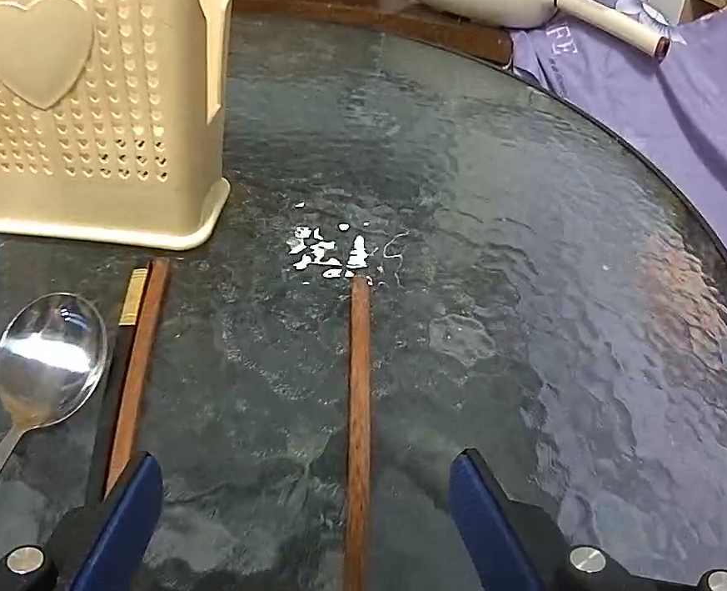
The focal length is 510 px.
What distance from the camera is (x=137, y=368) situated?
0.547 feet

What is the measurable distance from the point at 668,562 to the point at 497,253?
0.170m

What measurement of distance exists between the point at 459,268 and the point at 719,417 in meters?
0.154

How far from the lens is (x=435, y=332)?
0.699 feet

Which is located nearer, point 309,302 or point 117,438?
point 117,438

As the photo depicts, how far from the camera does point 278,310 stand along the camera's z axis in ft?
0.683

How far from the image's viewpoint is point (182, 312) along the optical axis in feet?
0.653

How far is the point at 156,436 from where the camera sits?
0.513 ft

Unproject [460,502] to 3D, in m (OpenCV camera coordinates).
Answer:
(0.022, 0.045, 0.106)

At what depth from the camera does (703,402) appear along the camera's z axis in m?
0.209

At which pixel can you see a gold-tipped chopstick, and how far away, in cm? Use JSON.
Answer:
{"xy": [136, 306], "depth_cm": 18.8}

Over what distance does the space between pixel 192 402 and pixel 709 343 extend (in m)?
0.267

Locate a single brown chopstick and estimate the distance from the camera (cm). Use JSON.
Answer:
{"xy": [359, 435], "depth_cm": 16.5}

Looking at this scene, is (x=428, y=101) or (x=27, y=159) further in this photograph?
(x=428, y=101)

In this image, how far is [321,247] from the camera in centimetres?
24.2

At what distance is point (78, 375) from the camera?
0.149m

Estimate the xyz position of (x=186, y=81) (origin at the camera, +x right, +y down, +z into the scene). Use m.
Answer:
(-0.065, -0.082, 0.173)

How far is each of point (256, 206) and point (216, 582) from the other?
0.613 feet

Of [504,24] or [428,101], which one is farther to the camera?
[504,24]
